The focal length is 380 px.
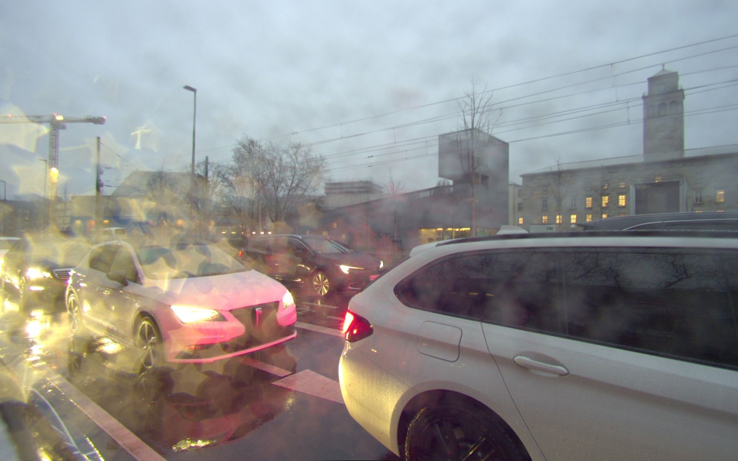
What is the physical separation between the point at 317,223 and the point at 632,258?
59000mm

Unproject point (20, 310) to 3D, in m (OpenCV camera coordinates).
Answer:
(-7.77, 1.79, 8.68)

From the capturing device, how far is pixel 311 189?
79.5 m

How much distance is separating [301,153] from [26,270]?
239 feet

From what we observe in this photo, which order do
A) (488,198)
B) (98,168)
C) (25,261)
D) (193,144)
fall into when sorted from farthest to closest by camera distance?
1. (488,198)
2. (98,168)
3. (193,144)
4. (25,261)

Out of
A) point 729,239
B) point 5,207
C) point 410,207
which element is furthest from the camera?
point 5,207

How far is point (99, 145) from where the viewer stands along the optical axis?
33.7 metres

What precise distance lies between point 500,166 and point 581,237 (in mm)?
48747

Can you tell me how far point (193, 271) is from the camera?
19.6 ft

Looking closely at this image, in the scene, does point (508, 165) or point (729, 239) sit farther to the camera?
point (508, 165)

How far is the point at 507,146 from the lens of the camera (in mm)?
49063

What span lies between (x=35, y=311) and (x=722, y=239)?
11.4m

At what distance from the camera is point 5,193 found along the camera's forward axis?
51.4 meters

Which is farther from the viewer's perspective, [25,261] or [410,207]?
[410,207]

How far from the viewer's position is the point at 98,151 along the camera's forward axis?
33733 millimetres

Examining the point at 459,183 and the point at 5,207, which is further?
the point at 5,207

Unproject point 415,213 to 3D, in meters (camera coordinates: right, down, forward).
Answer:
(6.44, -1.95, 47.56)

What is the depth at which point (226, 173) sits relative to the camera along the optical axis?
66188 millimetres

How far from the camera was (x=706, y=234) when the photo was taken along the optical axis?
5.03ft

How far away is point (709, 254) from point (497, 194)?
156 ft

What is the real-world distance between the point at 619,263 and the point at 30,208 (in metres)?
56.4

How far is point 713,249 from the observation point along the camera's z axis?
1532 mm

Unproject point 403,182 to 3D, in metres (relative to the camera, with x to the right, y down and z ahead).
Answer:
(2.67, -3.05, 25.73)
